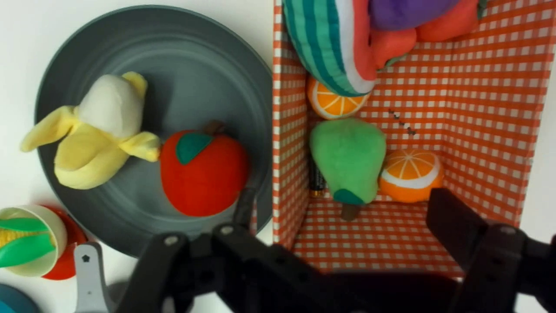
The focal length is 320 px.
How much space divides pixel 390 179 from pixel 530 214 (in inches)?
6.93

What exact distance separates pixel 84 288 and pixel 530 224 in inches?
17.99

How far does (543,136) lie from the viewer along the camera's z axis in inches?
12.35

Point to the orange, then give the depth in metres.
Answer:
(411,178), 0.276 metres

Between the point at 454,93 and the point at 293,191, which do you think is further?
the point at 454,93

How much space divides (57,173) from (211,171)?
5.37 inches

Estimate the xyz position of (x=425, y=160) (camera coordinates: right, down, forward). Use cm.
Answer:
(12.9, 0.3, 28.1)

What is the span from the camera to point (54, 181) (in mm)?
324

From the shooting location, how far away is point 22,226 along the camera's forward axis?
0.32 metres

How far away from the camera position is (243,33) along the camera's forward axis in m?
0.31

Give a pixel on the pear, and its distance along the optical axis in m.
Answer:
(347, 157), 0.267 m

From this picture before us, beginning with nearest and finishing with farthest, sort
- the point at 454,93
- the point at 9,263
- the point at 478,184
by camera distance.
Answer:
the point at 478,184 < the point at 454,93 < the point at 9,263

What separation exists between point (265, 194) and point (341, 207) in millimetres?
80

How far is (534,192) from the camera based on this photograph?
32.9 cm

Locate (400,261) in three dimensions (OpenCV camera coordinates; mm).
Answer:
(102, 87, 268)

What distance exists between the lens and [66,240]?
0.35m

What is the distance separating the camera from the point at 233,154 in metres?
0.28

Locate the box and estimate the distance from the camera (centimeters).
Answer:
(289, 157), 25.6 centimeters

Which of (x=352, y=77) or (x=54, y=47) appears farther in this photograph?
(x=54, y=47)

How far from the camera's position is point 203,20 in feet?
0.90
